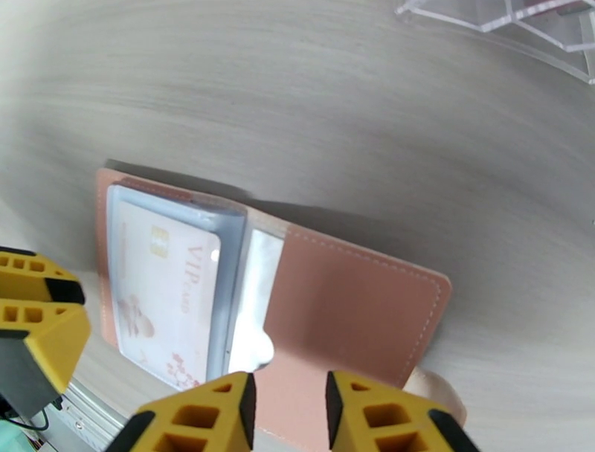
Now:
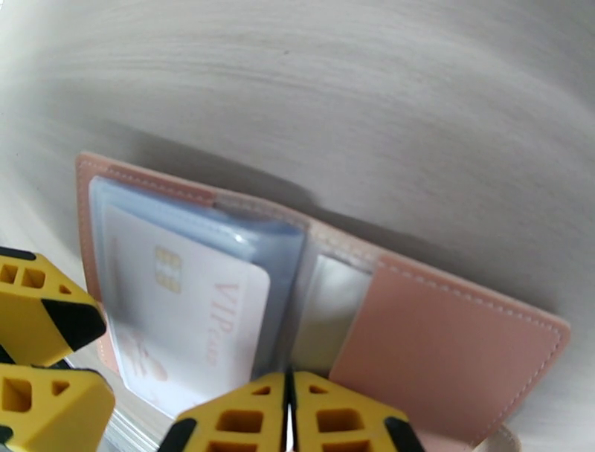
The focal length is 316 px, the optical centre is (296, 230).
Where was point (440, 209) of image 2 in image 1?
[328, 197]
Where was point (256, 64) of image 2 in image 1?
[214, 110]
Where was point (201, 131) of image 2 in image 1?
[177, 153]
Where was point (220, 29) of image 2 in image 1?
[191, 83]
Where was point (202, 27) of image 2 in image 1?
[178, 80]
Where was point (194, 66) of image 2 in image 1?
[172, 108]
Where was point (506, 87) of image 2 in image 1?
[370, 117]
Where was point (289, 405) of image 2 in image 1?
on the gripper
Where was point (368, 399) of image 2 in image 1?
on the gripper
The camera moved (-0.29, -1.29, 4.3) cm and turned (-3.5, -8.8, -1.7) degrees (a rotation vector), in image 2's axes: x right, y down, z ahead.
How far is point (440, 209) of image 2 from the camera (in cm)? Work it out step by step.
In image 1: (328, 197)
Lens distortion: too large to triangulate
Estimated depth ≈ 6.2 cm
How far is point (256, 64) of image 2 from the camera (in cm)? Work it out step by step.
In image 1: (214, 110)
Lens distortion: too large to triangulate
Estimated depth ≈ 6.8 cm
